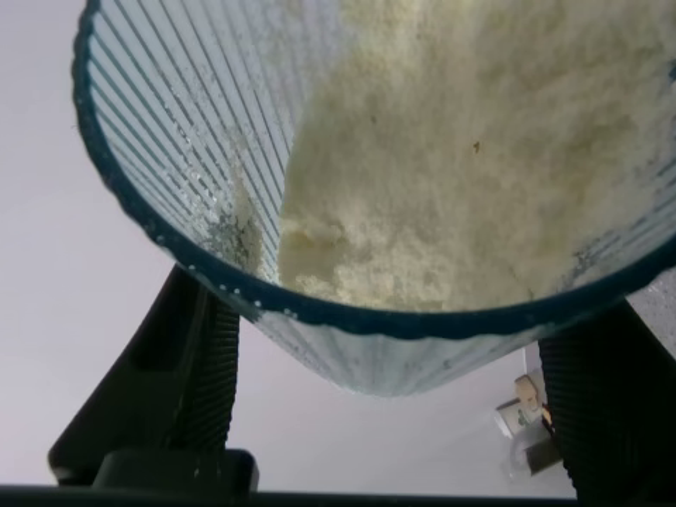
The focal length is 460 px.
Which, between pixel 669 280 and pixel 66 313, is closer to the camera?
pixel 669 280

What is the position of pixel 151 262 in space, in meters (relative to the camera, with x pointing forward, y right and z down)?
(0.627, -0.257, 0.013)

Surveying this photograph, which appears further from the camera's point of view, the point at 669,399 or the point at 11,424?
the point at 11,424

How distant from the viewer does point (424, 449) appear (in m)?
1.119

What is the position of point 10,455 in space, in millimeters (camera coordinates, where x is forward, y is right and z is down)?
(730, -526, 324)

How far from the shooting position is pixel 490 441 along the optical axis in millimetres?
1218

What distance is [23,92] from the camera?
468mm

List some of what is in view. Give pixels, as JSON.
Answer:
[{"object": "cup", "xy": [183, 127]}]

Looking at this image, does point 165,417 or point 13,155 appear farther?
point 13,155

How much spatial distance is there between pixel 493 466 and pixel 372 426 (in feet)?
1.537

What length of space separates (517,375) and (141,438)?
121.7cm

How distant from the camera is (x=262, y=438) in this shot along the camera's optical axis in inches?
34.62

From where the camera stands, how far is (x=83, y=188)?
55.3 centimetres

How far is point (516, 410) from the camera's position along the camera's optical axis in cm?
123.4

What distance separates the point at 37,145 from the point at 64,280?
17.9 centimetres

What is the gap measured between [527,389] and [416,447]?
342 millimetres

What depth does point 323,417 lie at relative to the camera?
0.908 m

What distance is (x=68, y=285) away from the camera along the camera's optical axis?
0.597m
